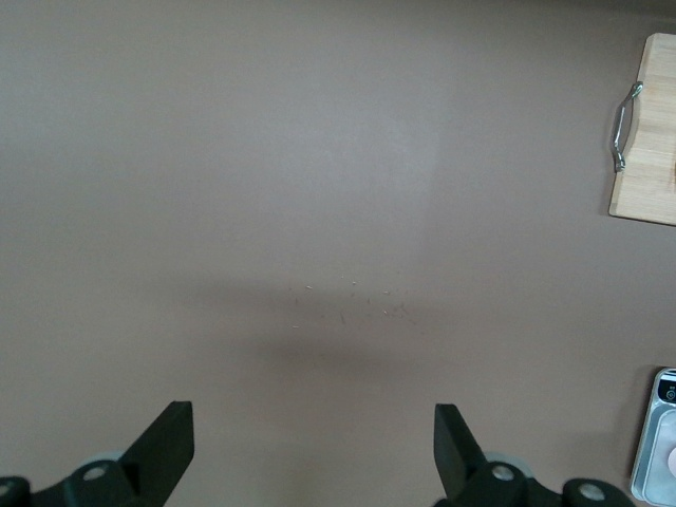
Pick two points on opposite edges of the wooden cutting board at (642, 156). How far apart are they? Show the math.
True span ≈ 21.8 cm
Edges: (642, 57), (642, 220)
Span in pixels = 220 - 57 = 163 px
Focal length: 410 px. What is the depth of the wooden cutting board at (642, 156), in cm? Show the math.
Depth = focal length · true span / span in pixels = 410 · 21.8 / 163 = 54.8 cm
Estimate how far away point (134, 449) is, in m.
0.11
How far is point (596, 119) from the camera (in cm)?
55.5
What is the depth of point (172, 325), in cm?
58.9
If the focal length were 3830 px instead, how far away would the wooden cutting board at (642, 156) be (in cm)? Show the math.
Depth = focal length · true span / span in pixels = 3830 · 21.8 / 163 = 512.2 cm
